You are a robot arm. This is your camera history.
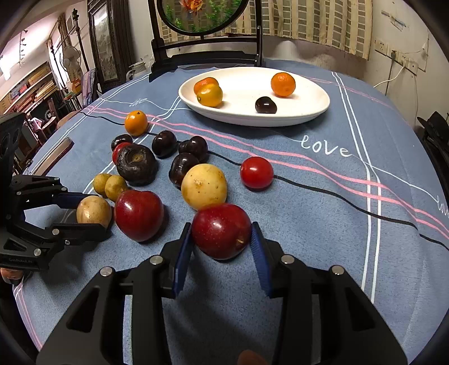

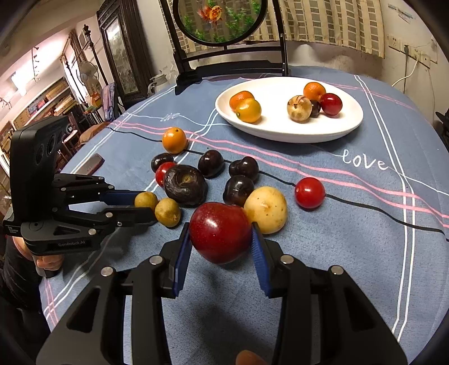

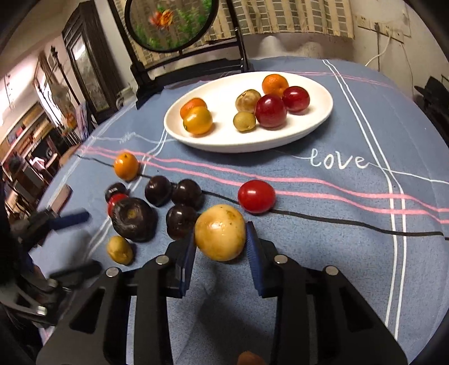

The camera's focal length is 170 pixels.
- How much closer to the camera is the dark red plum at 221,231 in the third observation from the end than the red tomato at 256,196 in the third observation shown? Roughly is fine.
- 31mm.
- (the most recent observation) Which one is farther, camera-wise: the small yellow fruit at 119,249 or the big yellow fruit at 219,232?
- The small yellow fruit.
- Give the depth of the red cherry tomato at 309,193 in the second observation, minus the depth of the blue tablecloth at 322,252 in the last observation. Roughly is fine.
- 31mm.
